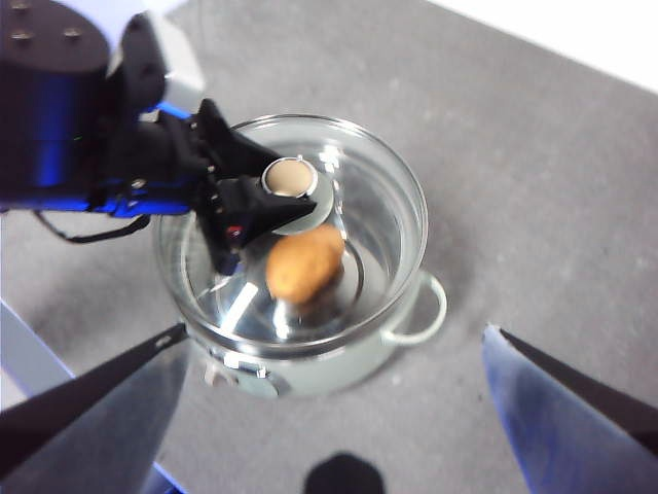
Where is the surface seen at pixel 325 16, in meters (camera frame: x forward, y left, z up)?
(0.795, 0.020, 0.390)

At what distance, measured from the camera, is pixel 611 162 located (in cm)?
60.6

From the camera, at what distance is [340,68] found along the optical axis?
0.730 meters

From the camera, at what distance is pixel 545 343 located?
1.647 ft

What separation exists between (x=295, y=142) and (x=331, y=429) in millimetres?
295

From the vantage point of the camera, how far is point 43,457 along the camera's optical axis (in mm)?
73

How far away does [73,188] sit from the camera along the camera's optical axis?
27.5cm

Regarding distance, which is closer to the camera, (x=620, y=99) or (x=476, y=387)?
(x=476, y=387)

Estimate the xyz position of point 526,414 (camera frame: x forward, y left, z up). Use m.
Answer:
(0.108, -0.044, -0.039)

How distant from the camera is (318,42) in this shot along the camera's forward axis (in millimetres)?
764

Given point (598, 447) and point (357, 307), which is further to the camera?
point (357, 307)

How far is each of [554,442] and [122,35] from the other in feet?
0.920

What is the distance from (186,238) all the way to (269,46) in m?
0.452

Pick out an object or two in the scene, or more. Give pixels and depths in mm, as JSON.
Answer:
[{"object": "potato", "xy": [303, 265], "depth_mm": 453}, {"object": "pot", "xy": [307, 374], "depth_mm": 404}, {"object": "lid", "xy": [380, 196], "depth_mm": 463}]

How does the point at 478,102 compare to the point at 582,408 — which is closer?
the point at 582,408

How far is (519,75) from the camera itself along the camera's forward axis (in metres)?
0.693

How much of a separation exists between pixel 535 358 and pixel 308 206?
27.0cm

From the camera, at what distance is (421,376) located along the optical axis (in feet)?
1.628
